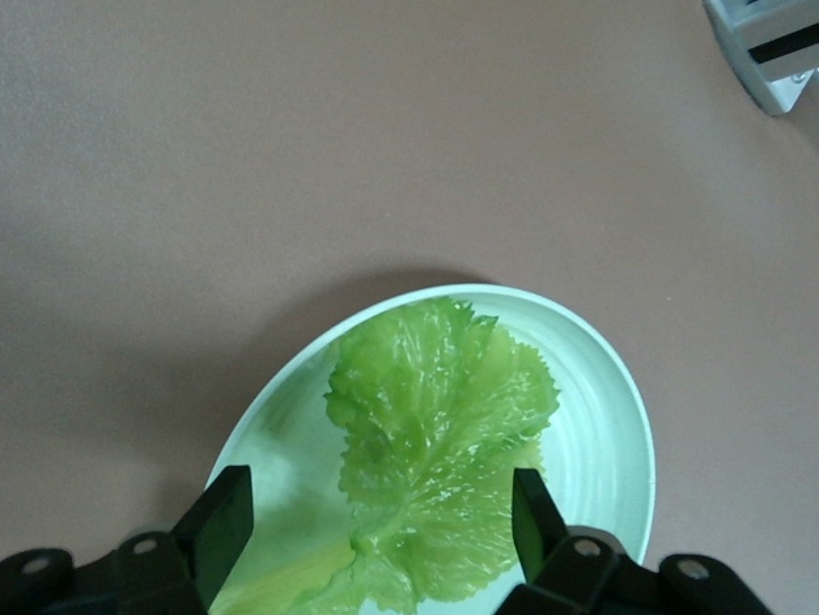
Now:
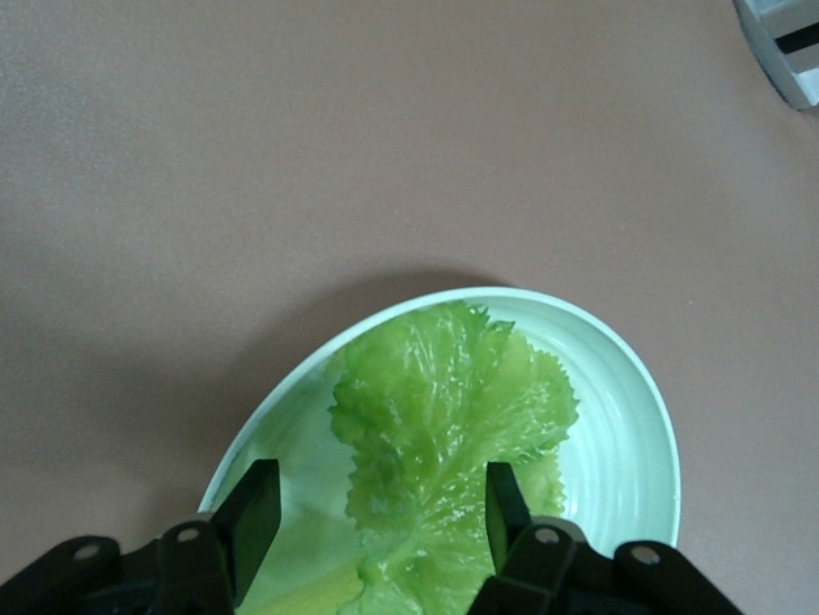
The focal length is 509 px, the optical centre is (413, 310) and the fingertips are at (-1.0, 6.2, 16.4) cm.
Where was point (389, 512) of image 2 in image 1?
[378, 488]
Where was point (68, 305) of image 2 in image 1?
[88, 301]
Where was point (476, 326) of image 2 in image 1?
[461, 320]
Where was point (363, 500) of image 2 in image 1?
[354, 476]
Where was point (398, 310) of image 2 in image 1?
[388, 305]
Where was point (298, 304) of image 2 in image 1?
[297, 299]
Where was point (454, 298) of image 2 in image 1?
[441, 294]
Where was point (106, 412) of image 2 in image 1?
[122, 398]
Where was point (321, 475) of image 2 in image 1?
[316, 454]
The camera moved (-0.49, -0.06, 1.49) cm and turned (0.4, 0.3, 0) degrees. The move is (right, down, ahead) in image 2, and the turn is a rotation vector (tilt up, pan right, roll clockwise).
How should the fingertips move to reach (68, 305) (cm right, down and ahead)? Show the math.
Same point in image 1: (88, 301)
Lens distortion: small
Corrected for the turn = (88, 301) rotated by (-0.4, -0.3, 0) degrees = (84, 305)
Shift in x = 84 - 68 = 16 px
Pixels from centre = 84 - 413 = -329 px
Depth = (focal length * move right - pixels from centre * move ahead) / shift = (509 * (-0.49) - (-329) * 1.49) / 16 = (-249.41 - (-490.21)) / 16 = 240.8 / 16 = 15.1 cm
Right of the camera ~ -10.4 cm
Down from the camera ~ -0.2 cm
Offset = (right, down, depth) - fingertips = (-10.4, -0.2, 15.1) - (-1.0, 6.2, 16.4) = (-9.4, -6.4, -1.3) cm
If I closed now, would that point be between the fingertips? no
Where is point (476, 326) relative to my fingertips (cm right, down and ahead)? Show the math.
Same point in image 1: (461, 320)
Lens distortion: small
Corrected for the turn = (461, 320) rotated by (-0.4, -0.3, 0) degrees = (458, 324)
Shift in x = 458 - 476 = -18 px
Pixels from centre = 458 - 413 = 45 px
Depth = (focal length * move right - pixels from centre * move ahead) / shift = (509 * (-0.49) - 45 * 1.49) / (-18) = (-249.41 - 67.05) / (-18) = -316.46 / (-18) = 17.6 cm
Right of the camera = (x - centre x) * depth / focal length = (476 - 413) * 17.6 / 509 = 2.2 cm
Down from the camera = (y - centre y) * depth / focal length = (326 - 310) * 17.6 / 509 = 0.6 cm
Offset = (right, down, depth) - fingertips = (2.2, 0.6, 17.6) - (-1.0, 6.2, 16.4) = (3.2, -5.6, 1.2) cm
If I closed now, would that point be between the fingertips? no
